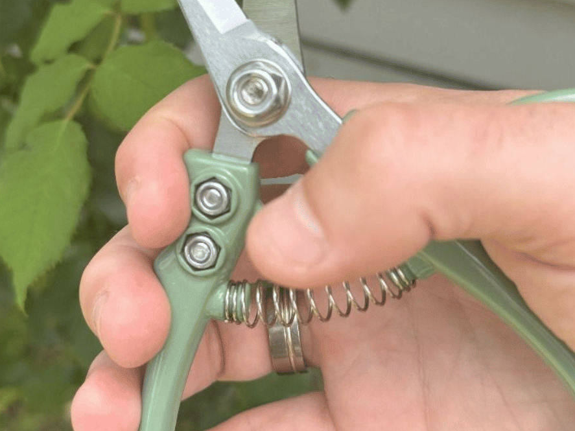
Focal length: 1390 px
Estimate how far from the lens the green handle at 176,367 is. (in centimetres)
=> 32.1 cm
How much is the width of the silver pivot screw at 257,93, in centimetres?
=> 1.4 cm
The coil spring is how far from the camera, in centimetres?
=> 31.9 cm
